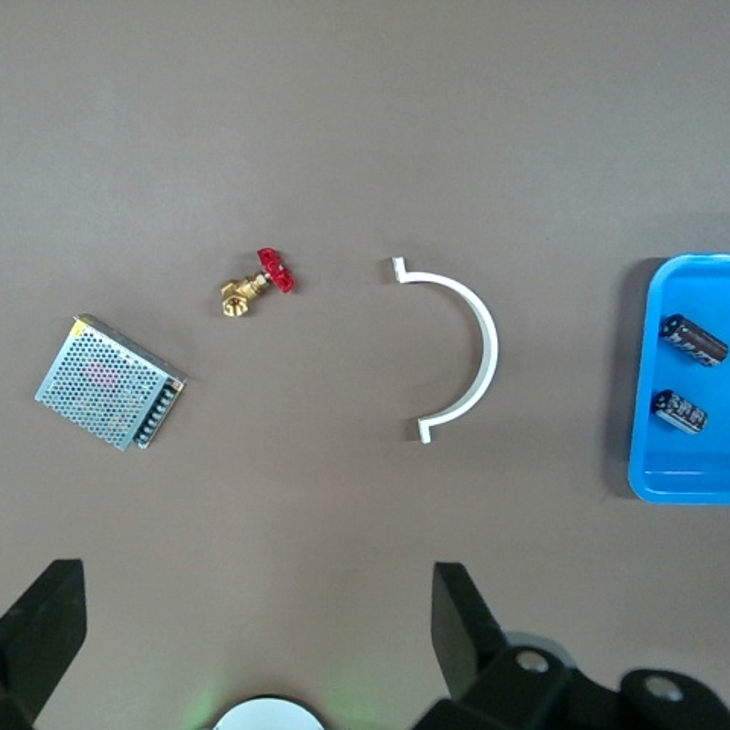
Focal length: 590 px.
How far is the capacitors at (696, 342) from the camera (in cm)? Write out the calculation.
Actual size ≈ 7.3 cm
Opposite edges: (664, 322), (724, 360)
Size in pixels = √((724 − 664)² + (360 − 322)²) = 71 px
Distance = focal length × actual size / size in pixels = 590 × 7.3 / 71 = 60.7 cm
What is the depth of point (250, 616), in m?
0.70
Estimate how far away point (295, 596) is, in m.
0.69
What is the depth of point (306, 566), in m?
0.69
